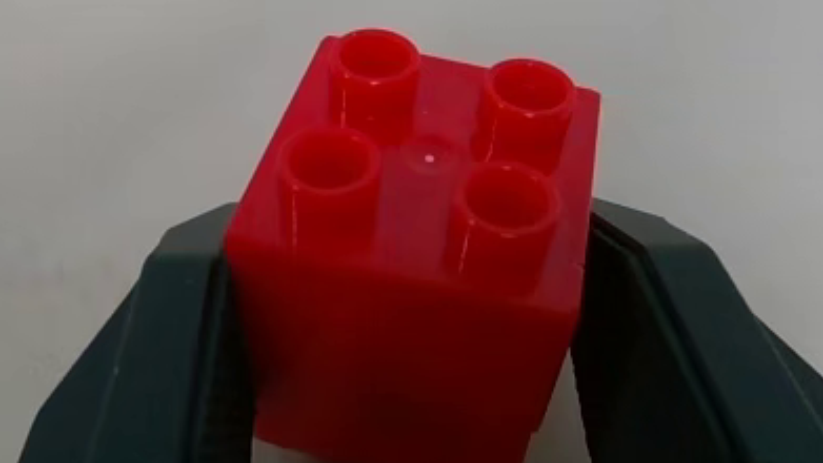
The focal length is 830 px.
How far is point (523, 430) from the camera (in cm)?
7.9
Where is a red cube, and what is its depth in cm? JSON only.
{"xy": [405, 240], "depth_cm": 7.4}
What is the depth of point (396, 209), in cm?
7.7
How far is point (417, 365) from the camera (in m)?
0.076
